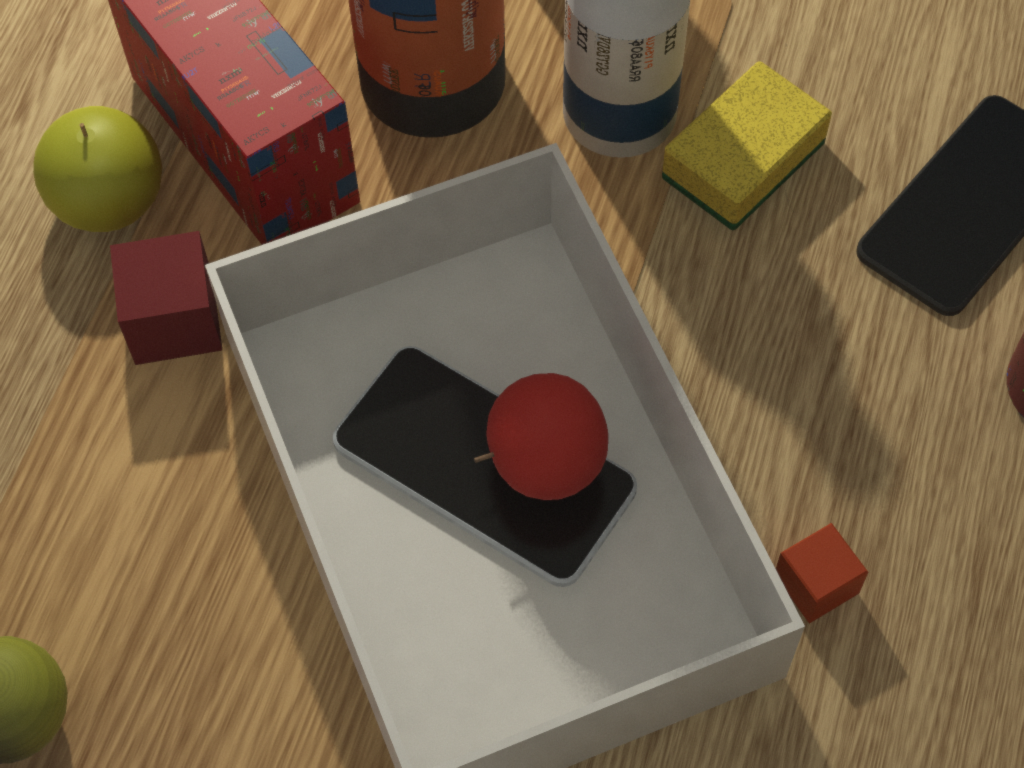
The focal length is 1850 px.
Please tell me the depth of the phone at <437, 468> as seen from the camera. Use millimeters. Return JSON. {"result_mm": 984}
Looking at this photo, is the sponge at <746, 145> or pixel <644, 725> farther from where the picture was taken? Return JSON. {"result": "sponge at <746, 145>"}
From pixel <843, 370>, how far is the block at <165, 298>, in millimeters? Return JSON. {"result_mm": 372}
